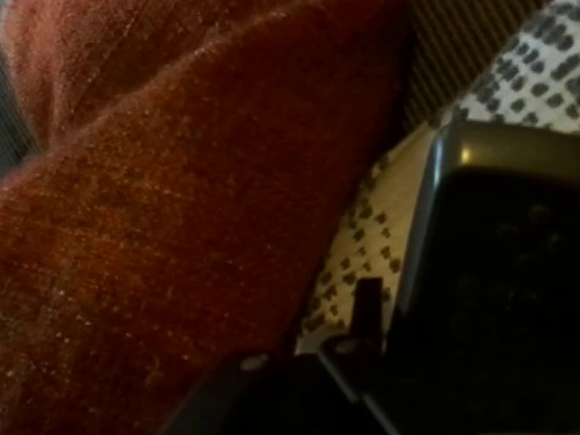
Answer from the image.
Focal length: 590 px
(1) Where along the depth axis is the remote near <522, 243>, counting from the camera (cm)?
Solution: The depth of the remote near <522, 243> is 12.6cm.
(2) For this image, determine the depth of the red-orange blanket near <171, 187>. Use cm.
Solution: The red-orange blanket near <171, 187> sits 19.7cm from the camera.
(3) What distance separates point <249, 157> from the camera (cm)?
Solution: From the lens, point <249, 157> is about 20.3cm away.
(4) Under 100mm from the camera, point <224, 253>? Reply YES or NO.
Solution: NO
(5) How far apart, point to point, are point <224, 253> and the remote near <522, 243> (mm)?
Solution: The actual distance between point <224, 253> and the remote near <522, 243> is close to 95mm.
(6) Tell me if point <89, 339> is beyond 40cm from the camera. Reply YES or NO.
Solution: NO
